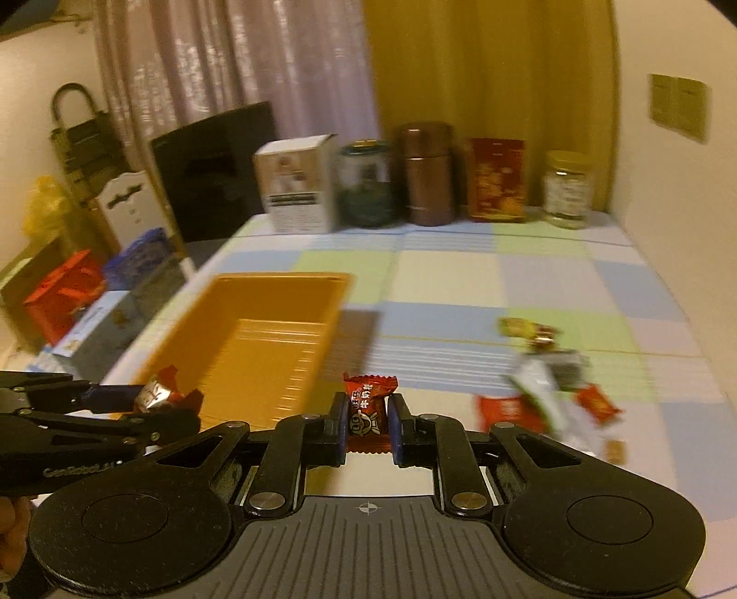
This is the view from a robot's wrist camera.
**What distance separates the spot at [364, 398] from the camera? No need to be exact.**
Its depth is about 13 cm.

